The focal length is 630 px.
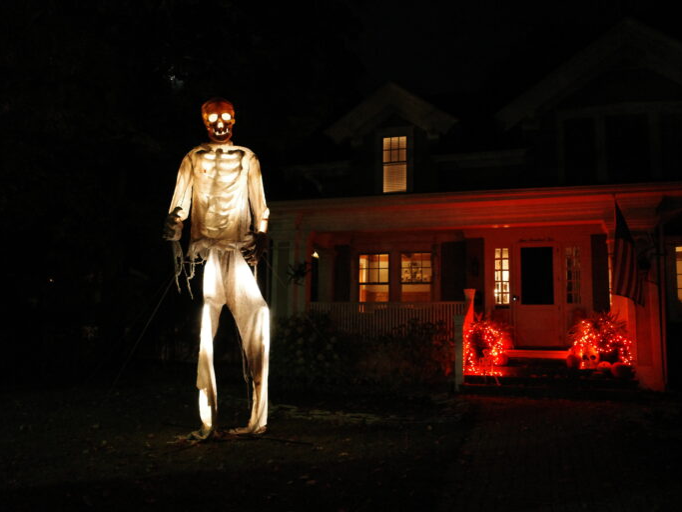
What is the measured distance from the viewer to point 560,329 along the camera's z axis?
1363cm

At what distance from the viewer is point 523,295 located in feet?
46.0

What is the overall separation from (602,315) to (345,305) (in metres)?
4.96

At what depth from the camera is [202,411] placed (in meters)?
6.89

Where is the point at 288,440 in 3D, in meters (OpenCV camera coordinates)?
(-0.60, 2.10, 7.14)

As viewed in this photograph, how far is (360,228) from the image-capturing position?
43.2 feet

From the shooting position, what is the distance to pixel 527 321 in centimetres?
1387

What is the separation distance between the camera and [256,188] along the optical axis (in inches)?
283

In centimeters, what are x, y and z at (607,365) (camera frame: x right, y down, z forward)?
(480, 197, 1132)

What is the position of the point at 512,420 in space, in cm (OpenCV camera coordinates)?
(238, 227, 869)

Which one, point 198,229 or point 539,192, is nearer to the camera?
point 198,229

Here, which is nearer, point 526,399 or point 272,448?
point 272,448

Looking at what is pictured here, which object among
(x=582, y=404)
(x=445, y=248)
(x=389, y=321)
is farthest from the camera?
(x=445, y=248)

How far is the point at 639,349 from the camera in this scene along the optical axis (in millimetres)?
10930

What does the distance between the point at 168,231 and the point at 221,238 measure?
0.58 m

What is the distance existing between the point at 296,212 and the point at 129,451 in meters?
7.46

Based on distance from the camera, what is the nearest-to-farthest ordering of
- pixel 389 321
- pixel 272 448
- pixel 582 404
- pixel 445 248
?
1. pixel 272 448
2. pixel 582 404
3. pixel 389 321
4. pixel 445 248

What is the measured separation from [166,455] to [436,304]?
276 inches

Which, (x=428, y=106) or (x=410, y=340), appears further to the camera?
(x=428, y=106)

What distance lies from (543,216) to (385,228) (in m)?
3.10

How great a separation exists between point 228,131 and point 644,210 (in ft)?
25.8

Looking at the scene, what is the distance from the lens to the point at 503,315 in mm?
14054

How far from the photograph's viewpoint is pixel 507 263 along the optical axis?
46.8 feet
